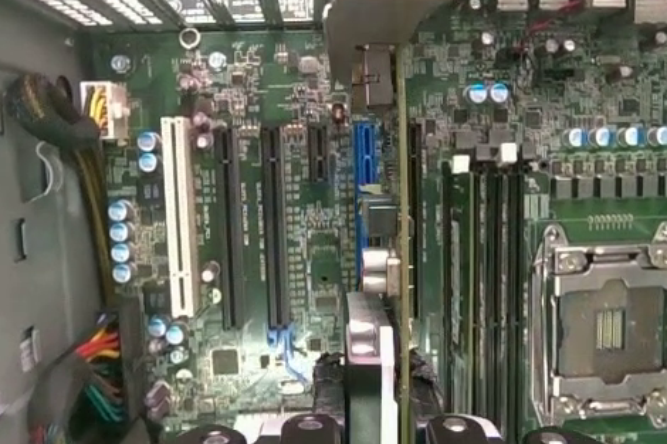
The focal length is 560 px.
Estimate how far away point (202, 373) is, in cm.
25.7
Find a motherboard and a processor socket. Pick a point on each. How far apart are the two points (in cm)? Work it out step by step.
Motherboard: pixel (596, 170), depth ~ 25.8 cm
Processor socket: pixel (609, 301), depth ~ 26.2 cm
Gap in the image plane ~ 6.2 cm
Depth gap = 26.2 - 25.8 = 0.4 cm
Total distance = sqrt(gap in the image plane**2 + depth gap**2) = sqrt(6.2**2 + 0.4**2) = 6.2 cm
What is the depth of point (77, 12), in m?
0.21
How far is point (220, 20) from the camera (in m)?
0.23
